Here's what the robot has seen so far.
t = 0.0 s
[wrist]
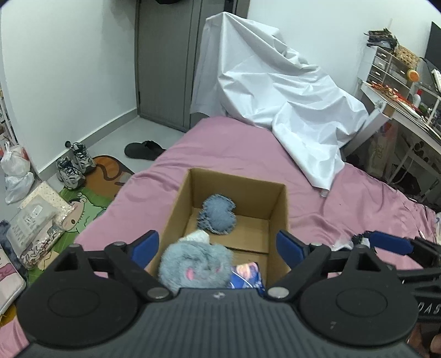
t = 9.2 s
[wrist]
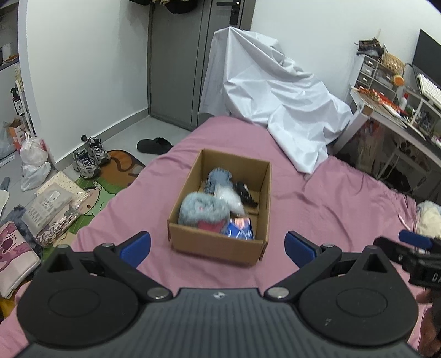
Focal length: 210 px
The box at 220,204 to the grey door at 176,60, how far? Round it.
1.27 m

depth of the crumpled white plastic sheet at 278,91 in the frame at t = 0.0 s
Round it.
0.66 m

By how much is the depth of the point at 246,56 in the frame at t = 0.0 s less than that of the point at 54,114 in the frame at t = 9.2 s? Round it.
0.25 m

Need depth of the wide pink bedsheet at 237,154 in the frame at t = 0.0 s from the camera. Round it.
0.49 m

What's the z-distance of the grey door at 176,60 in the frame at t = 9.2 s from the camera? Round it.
1.21 m

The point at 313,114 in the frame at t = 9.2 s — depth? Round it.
0.70 m

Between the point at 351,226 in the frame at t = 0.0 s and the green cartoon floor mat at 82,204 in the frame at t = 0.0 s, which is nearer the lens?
the point at 351,226 in the frame at t = 0.0 s

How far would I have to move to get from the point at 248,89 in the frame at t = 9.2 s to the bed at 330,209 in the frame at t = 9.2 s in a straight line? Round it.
0.53 m

